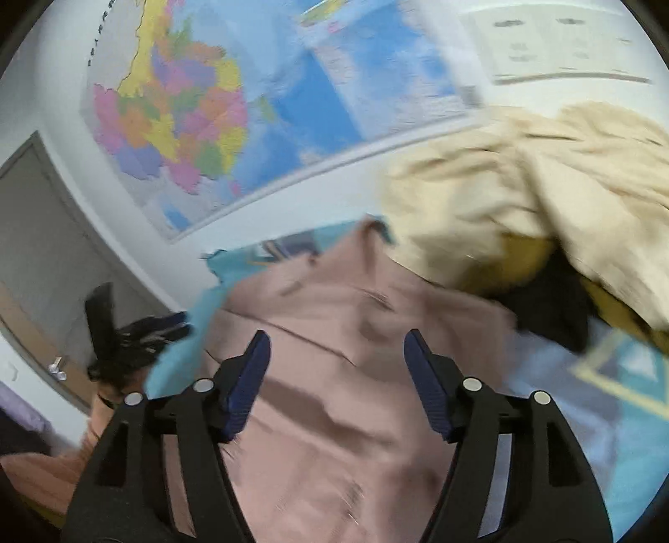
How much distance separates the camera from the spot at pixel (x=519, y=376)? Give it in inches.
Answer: 6.4 in
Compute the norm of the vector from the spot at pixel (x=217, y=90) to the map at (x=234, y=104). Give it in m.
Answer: 0.041 m
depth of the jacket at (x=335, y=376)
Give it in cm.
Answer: 23.5 cm
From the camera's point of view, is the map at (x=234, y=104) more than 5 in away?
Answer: yes
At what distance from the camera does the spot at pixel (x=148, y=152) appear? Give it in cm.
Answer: 44.0 cm
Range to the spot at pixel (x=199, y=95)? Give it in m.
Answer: 0.297 m
